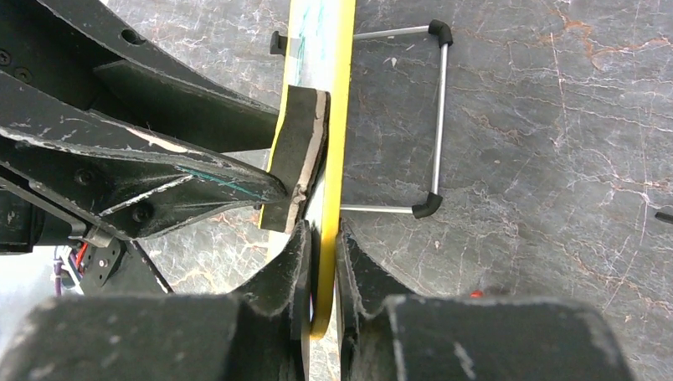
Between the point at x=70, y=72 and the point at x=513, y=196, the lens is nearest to the point at x=70, y=72.
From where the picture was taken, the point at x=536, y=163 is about 251 millimeters away.
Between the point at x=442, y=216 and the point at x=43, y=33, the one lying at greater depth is the point at x=442, y=216.
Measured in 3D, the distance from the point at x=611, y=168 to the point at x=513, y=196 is 59 millimeters.
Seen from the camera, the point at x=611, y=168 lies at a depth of 231 millimeters.
